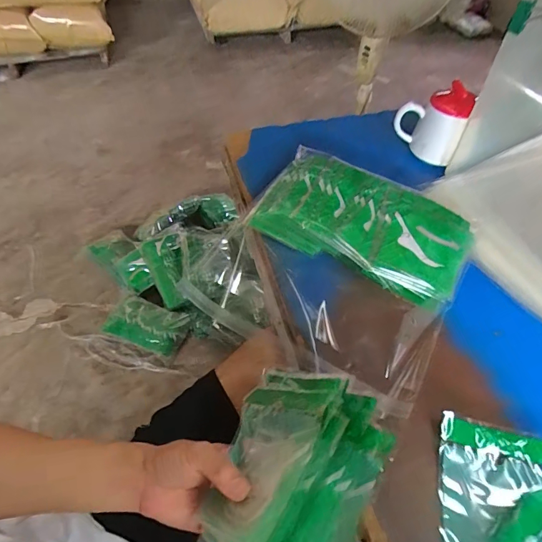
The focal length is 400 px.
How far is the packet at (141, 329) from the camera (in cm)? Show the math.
Opposite edges: (111, 313), (185, 339)
True span ≈ 25.0 cm
Apparent span = √((185 - 111)² + (339 - 313)²) = 78 px
Depth = focal length × true span / apparent span = 400 × 25.0 / 78 = 128.2 cm
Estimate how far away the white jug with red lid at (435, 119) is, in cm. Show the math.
Opposite edges: (459, 80), (419, 160)
True span ≈ 13.9 cm
Apparent span = √((459 - 419)² + (160 - 80)²) = 89 px
Depth = focal length × true span / apparent span = 400 × 13.9 / 89 = 62.5 cm
